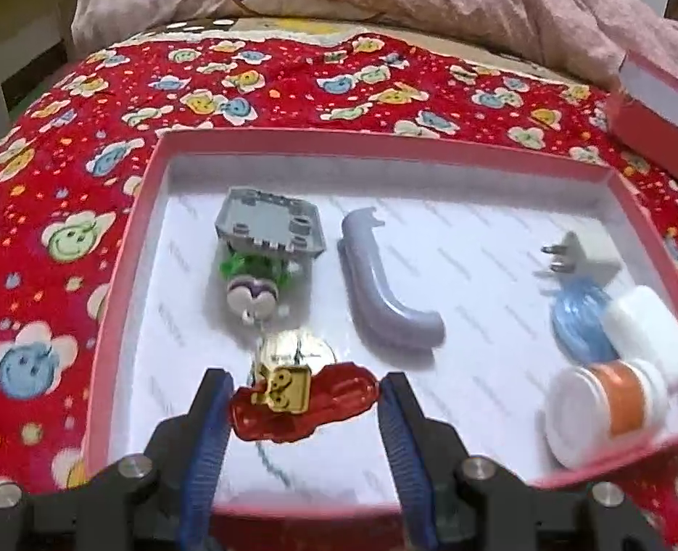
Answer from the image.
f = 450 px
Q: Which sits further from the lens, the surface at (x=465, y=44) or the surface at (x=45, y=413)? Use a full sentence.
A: Between the surface at (x=465, y=44) and the surface at (x=45, y=413), the one that lies farther from the camera is the surface at (x=465, y=44).
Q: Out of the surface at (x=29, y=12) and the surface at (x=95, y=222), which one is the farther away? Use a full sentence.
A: Of the surface at (x=29, y=12) and the surface at (x=95, y=222), the one with the larger depth is the surface at (x=29, y=12).
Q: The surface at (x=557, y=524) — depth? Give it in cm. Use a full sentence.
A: Relative to the camera, the surface at (x=557, y=524) sits at a depth of 6.7 cm.
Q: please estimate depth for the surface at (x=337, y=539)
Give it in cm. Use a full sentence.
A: The surface at (x=337, y=539) appears at a camera distance of 13.6 cm.
